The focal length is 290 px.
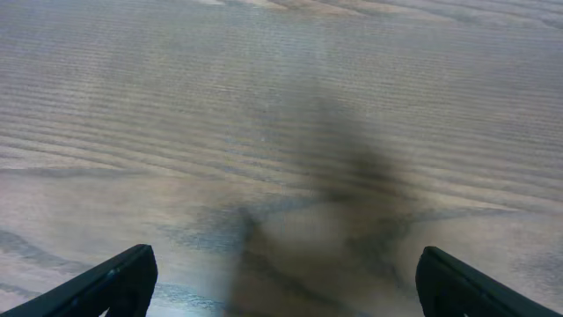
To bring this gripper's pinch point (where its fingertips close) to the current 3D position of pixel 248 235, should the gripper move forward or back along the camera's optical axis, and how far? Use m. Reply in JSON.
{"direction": "forward", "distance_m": 0.085}

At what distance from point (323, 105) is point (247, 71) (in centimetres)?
7.0

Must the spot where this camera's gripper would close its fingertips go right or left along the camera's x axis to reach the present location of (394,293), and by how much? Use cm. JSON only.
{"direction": "right", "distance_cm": 6.5}

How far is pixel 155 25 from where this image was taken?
26.4 centimetres

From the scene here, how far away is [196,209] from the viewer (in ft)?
0.617

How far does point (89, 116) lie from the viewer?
0.725 ft

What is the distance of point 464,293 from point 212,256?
0.139m

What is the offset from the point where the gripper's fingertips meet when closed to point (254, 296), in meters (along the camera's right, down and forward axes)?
(-0.016, 0.046, 0.070)

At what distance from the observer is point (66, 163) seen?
0.669 ft

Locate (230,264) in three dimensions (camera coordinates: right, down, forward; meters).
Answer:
(-0.032, 0.064, 0.173)

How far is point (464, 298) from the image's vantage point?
7.2cm

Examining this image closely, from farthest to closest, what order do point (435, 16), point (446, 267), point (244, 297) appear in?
1. point (435, 16)
2. point (244, 297)
3. point (446, 267)

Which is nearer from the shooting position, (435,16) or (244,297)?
(244,297)

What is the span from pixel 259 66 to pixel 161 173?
0.118 metres

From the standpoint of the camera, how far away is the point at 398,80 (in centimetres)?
23.3

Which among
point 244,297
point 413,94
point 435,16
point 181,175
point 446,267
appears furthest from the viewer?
point 435,16

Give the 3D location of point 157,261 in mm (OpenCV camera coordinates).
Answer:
(-77, 63, 174)

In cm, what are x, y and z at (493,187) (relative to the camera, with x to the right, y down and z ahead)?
(14.3, 1.9, 19.2)

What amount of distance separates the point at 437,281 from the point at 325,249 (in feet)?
0.319

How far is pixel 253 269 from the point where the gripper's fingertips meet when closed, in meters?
0.085

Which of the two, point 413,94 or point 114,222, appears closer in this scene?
point 114,222

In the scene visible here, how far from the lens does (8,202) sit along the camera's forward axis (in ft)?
0.628

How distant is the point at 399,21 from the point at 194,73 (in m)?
0.192

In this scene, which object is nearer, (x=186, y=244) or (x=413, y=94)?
(x=186, y=244)

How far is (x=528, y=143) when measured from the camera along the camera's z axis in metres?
0.207

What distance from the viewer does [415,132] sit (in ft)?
0.694

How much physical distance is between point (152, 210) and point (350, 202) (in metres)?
0.131
